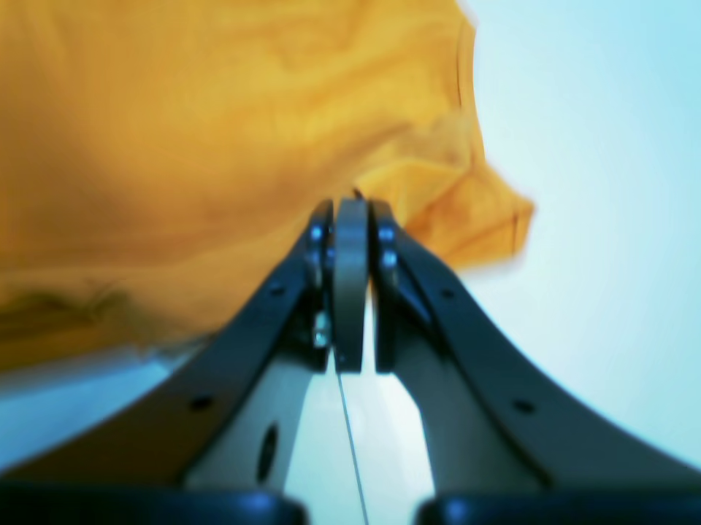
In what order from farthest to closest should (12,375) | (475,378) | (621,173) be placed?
(621,173) → (12,375) → (475,378)

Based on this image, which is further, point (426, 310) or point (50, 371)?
point (50, 371)

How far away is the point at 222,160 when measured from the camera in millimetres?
221

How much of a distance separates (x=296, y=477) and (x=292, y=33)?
245 millimetres

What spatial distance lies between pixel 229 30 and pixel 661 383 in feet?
1.09

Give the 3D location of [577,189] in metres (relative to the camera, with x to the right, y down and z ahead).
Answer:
(0.144, -0.046, 0.248)

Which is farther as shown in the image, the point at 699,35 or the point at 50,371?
the point at 699,35

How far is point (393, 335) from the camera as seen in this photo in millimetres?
94

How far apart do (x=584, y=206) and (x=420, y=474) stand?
0.19 m

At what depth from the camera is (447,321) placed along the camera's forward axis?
2.91 inches

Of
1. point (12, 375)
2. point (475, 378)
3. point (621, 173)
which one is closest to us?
point (475, 378)

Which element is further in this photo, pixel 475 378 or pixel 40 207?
pixel 40 207

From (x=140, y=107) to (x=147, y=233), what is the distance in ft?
0.23

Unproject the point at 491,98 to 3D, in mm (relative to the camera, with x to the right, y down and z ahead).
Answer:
(89, -103, 249)

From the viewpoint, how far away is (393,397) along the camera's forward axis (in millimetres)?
213

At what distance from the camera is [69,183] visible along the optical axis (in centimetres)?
20.9

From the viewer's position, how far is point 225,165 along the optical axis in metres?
0.22

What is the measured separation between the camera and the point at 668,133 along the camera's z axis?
0.865 ft

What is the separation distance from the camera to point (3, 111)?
0.21 meters

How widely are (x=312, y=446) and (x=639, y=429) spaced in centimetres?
19.1

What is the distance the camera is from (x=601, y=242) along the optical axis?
0.803ft

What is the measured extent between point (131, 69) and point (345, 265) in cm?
20.7

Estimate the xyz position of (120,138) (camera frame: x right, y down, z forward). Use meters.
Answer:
(-0.122, -0.066, 0.216)
